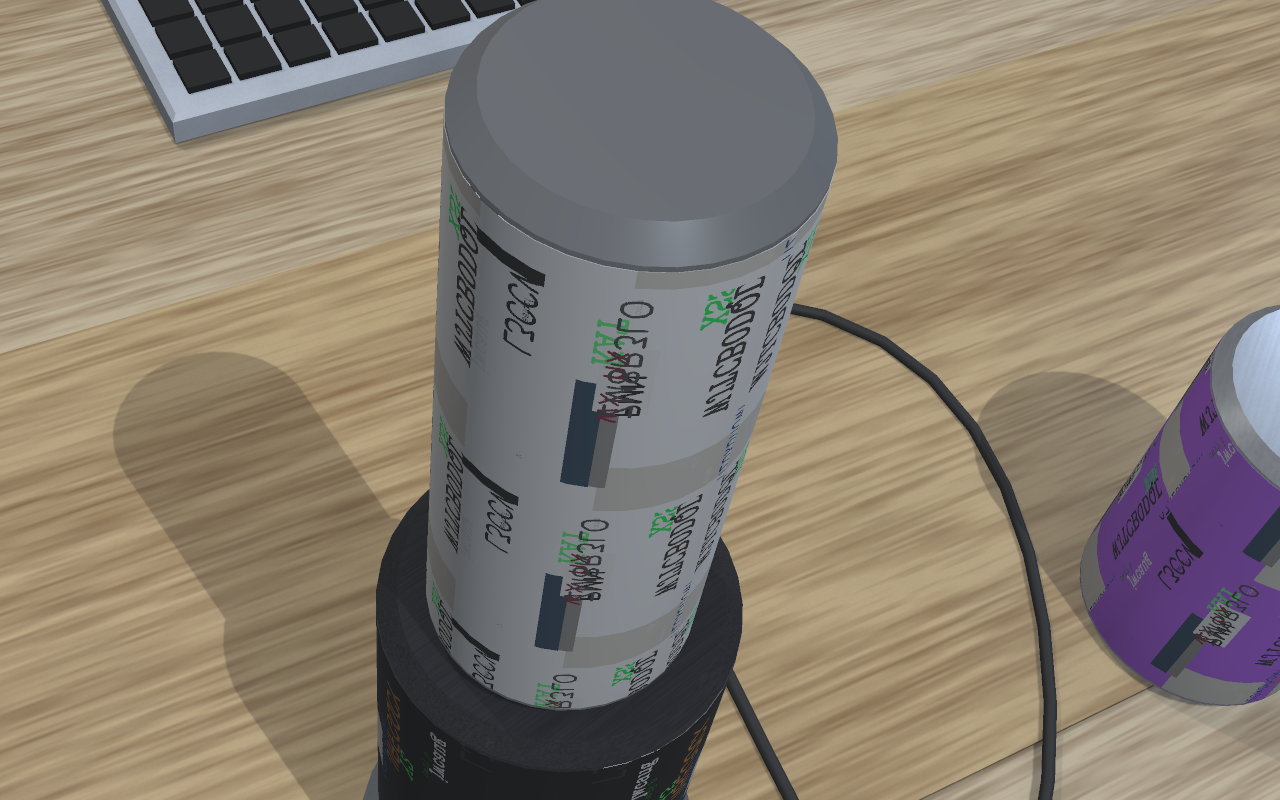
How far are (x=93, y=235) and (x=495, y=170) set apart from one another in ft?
1.26

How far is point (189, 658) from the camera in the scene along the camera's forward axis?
0.46m

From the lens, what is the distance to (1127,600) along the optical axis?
47.6 cm

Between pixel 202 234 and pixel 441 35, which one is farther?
pixel 441 35

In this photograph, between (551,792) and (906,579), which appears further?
(906,579)

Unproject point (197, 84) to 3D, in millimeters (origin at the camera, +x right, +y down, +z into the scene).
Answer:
(-158, -113, 571)

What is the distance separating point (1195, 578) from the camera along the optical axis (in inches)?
17.61

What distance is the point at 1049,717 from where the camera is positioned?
0.48 m

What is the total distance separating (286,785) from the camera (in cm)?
43.8

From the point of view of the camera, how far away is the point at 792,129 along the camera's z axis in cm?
21.1

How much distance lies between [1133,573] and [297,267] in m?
0.29

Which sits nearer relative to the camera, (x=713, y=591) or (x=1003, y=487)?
(x=713, y=591)

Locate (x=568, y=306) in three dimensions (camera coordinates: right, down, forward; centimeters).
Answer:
(-0.9, -1.2, 20.7)

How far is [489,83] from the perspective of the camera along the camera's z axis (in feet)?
0.68

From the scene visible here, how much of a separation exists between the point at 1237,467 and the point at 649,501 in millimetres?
231

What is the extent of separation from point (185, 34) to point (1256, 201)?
1.357ft

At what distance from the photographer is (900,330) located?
1.851ft

